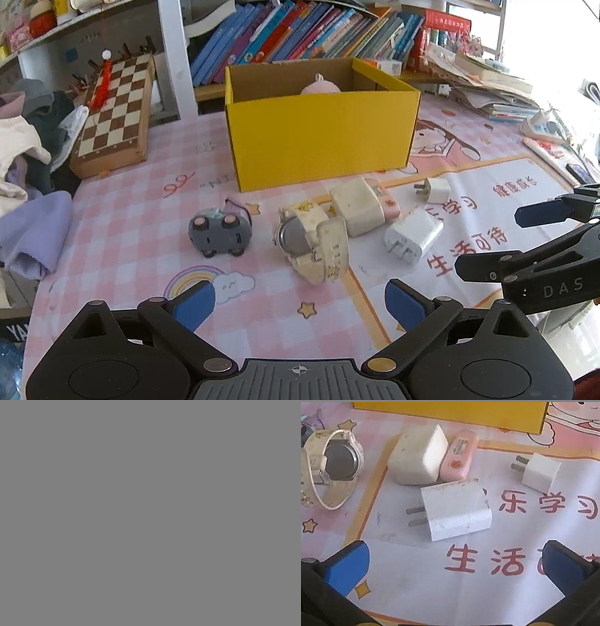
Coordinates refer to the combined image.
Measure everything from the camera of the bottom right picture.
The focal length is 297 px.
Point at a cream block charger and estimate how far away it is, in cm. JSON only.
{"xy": [418, 456], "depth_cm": 26.0}
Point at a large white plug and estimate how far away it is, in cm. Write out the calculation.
Position in the image: (456, 511)
Opposite edges: (442, 484), (454, 536)
Size in pixels = sqrt((454 - 442)^2 + (536 - 484)^2) = 53 px
Physical size: about 4.5 cm
Depth = focal length * physical size / size in pixels = 297 * 4.5 / 53 = 25.2 cm
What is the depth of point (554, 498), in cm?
27.0
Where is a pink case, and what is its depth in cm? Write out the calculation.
Position in the image: (460, 456)
Opposite edges: (446, 453), (471, 461)
Size in pixels = sqrt((471 - 446)^2 + (461 - 453)^2) = 26 px
Physical size: about 2.6 cm
Depth = focal length * physical size / size in pixels = 297 * 2.6 / 26 = 29.7 cm
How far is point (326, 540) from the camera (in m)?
0.241
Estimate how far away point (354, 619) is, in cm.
5.8
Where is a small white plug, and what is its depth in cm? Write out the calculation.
Position in the image: (540, 472)
Opposite edges: (527, 486), (540, 454)
Size in pixels = sqrt((540 - 527)^2 + (486 - 454)^2) = 35 px
Physical size: about 3.2 cm
Depth = focal length * physical size / size in pixels = 297 * 3.2 / 35 = 27.2 cm
